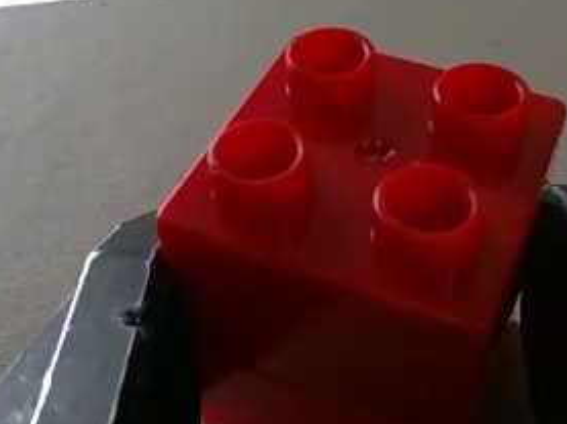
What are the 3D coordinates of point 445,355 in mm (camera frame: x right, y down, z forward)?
(14, 13, 74)

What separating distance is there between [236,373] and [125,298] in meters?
0.020

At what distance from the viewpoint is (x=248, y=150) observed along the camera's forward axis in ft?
0.265

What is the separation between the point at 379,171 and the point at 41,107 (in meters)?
0.075

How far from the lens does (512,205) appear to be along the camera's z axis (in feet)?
0.265

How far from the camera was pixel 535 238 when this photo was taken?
0.089 metres

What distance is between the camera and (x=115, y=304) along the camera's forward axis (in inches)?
2.95

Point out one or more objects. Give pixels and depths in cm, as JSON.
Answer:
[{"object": "red cube", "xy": [367, 263], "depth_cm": 7.5}]

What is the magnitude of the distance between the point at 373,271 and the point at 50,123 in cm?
8.0

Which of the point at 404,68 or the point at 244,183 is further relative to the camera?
the point at 404,68

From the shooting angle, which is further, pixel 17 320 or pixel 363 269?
pixel 17 320

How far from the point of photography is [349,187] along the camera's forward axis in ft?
0.269

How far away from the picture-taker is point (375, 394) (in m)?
0.082

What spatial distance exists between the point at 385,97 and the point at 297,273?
2.8 cm

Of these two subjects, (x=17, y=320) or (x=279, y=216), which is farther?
(x=17, y=320)

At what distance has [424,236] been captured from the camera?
6.9 centimetres

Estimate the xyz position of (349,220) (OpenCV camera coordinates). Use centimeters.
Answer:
(0.6, 0.1, 7.9)

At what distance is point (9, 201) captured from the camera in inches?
4.84
